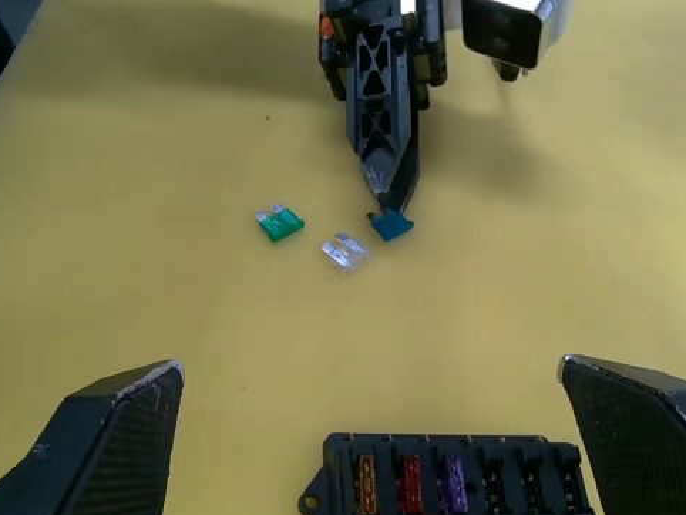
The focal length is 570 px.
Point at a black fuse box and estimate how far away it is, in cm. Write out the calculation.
Location: (397, 504)
Edge pixels: (299, 506), (589, 506)
Span in pixels = 589 - 299 = 290 px
Physical span ≈ 9.9 cm
Distance from the camera = focal length × physical span / span in pixels = 570 × 9.9 / 290 = 19.5 cm
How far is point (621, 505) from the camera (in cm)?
8.6
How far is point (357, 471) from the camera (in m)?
0.186
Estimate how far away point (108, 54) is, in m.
0.291
